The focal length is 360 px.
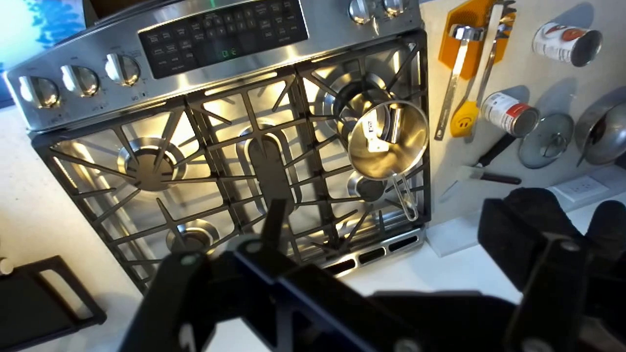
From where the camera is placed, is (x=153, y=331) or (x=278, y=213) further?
(x=278, y=213)

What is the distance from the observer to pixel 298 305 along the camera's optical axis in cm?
8.9

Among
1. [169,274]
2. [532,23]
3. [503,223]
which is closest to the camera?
[169,274]

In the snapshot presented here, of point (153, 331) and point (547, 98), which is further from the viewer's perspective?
point (547, 98)

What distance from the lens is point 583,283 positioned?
0.312ft

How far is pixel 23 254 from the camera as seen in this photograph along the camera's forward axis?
696 millimetres

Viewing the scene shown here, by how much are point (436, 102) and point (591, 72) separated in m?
0.345

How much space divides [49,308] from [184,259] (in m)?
0.852

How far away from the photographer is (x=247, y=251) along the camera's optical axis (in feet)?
0.381

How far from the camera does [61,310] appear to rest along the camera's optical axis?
2.480ft

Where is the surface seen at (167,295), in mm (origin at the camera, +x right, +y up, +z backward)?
(-39, -31, -95)

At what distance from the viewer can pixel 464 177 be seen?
0.821m

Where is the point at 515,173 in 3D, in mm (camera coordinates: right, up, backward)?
(473, 10, -847)

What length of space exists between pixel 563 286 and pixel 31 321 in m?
0.965

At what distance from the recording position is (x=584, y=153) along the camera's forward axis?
0.837m

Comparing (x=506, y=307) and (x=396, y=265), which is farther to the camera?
(x=396, y=265)

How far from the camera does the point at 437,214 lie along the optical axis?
2.833 feet

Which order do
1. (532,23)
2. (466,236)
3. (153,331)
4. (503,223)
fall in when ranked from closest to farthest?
(153,331) → (503,223) → (532,23) → (466,236)

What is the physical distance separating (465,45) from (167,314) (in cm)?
67.3

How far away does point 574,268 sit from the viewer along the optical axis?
0.105 metres

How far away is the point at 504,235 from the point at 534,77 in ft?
2.325

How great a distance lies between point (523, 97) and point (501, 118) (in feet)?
0.280

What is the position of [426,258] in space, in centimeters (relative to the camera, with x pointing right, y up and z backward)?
(26.3, -19.3, -84.9)
